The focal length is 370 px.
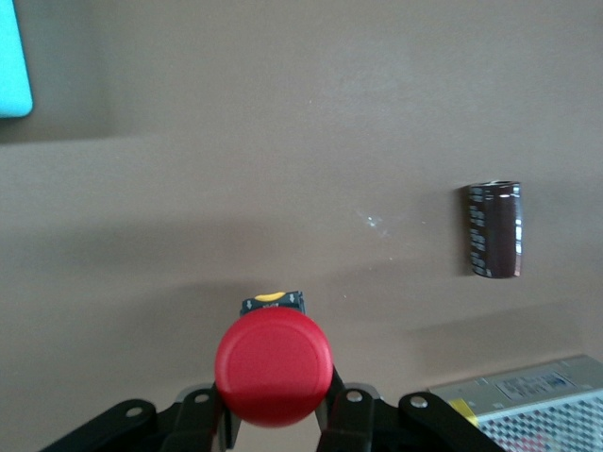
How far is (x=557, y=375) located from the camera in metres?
0.262

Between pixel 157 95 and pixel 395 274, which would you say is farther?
pixel 395 274

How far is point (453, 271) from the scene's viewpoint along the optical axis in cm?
25.8

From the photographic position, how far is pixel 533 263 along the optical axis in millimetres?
263

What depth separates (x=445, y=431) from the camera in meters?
0.096

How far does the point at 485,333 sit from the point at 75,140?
1.006ft

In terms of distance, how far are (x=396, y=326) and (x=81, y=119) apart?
0.246m

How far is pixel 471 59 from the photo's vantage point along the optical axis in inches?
9.37

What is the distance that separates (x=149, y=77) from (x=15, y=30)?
67mm

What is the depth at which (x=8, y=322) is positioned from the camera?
233 millimetres

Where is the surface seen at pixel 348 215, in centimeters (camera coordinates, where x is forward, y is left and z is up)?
(24.5, -3.2, 0.7)

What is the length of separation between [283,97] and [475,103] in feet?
0.418

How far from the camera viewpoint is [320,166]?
23.9 cm

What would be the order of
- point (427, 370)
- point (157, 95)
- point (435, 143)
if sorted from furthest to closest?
point (427, 370)
point (435, 143)
point (157, 95)

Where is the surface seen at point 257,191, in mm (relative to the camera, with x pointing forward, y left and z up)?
(237, 29, 22)

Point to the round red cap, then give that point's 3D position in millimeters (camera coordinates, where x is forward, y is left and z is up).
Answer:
[274,366], at (117, 9, -45)

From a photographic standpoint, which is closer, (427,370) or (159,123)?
(159,123)

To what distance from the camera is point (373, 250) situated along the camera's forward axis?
0.819 feet
